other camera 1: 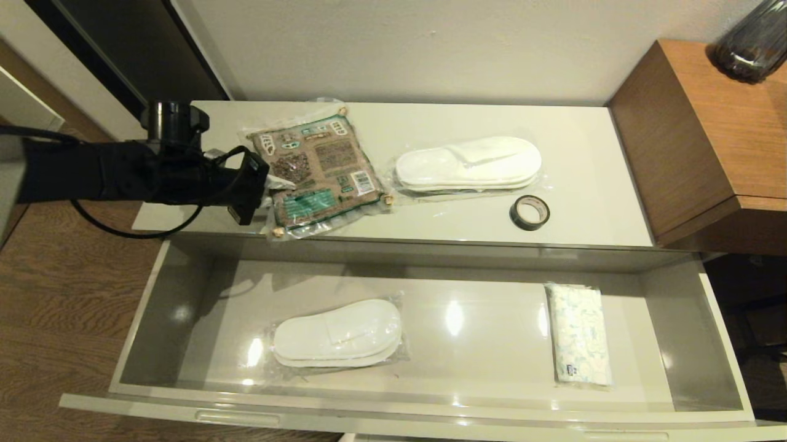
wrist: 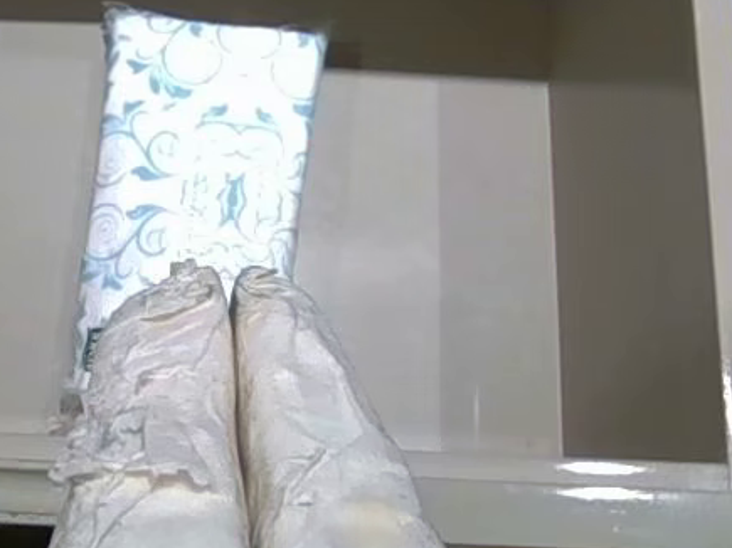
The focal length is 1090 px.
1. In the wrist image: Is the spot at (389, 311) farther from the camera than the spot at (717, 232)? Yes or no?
Yes
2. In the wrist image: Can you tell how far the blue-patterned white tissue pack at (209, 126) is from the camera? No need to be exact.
514 mm
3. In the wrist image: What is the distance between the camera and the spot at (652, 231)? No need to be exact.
465 mm
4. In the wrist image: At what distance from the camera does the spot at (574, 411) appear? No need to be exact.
529 mm
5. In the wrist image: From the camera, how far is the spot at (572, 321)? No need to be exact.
538 mm
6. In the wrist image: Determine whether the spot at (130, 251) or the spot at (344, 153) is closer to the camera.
The spot at (130, 251)
